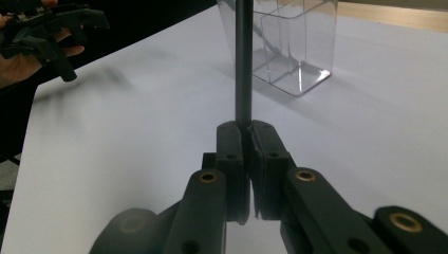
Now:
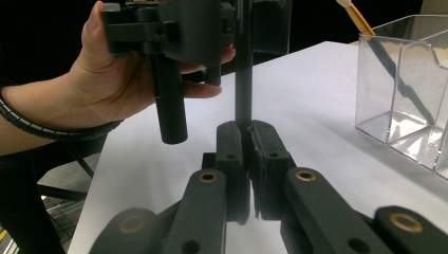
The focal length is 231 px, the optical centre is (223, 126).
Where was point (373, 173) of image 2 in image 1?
hidden
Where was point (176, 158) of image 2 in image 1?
[99, 114]
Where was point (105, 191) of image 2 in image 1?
[38, 151]
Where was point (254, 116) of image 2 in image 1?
[163, 71]
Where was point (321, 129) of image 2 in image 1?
[211, 71]
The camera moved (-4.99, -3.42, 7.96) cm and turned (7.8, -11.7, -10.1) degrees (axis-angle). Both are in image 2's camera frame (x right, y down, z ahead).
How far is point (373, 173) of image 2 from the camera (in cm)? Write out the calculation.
In image 1: hidden, so can't triangulate
Depth by eye: about 19.5 cm
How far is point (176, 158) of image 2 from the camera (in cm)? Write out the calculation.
In image 1: (99, 114)
Lens distortion: small
Without the rotation = (99, 114) rotated by (-7.8, 11.7, 10.1) degrees = (156, 129)
Disparity in y = 129 - 158 = -29 px
Pixels from centre = 129 - 126 = 3 px
Depth = (focal length * move down - pixels from centre * move ahead) / disparity = (231 * (-3.42) - 3 * 7.96) / (-29) = (-790.02 - 23.88) / (-29) = -813.9 / (-29) = 28.1 cm
